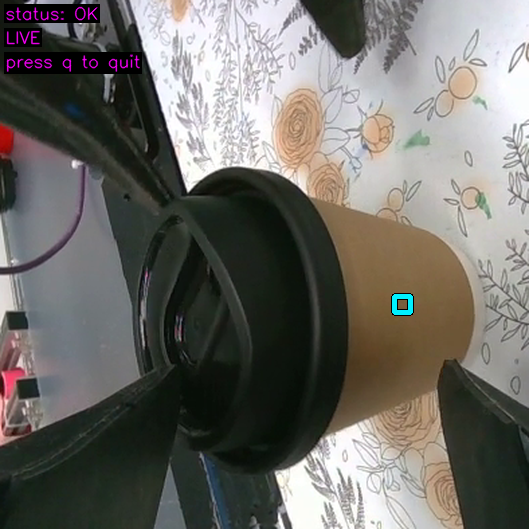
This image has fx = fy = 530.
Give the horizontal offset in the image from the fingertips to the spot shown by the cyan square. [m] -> right by 0.027
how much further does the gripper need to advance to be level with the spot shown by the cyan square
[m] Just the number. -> 0.019
